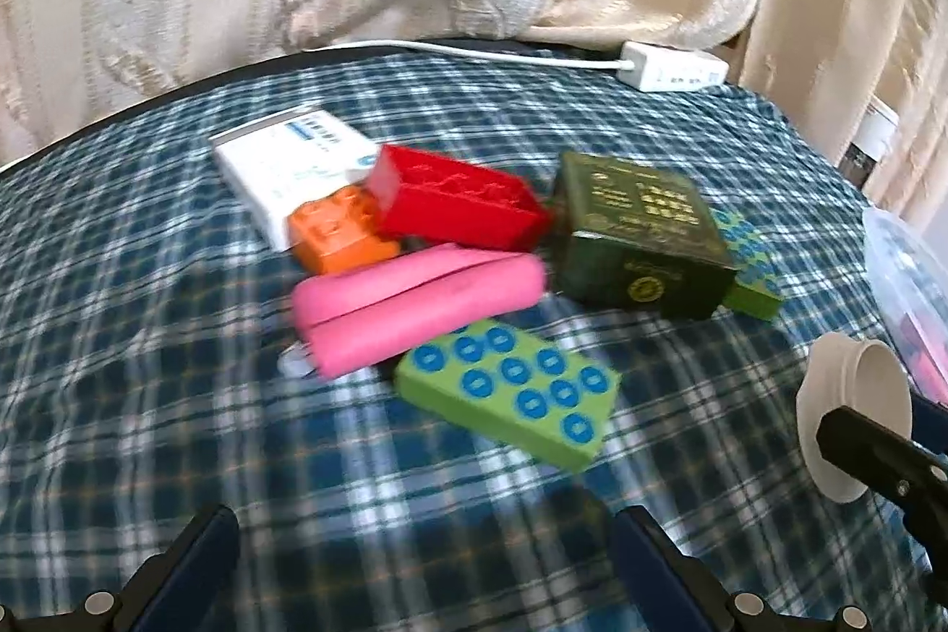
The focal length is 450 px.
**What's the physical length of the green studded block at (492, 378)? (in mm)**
57 mm

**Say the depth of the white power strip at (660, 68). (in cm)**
29.6 cm

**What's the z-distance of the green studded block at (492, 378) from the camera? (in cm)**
12.3 cm

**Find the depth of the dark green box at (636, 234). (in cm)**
13.4 cm

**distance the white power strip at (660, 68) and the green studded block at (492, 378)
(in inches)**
15.4 in

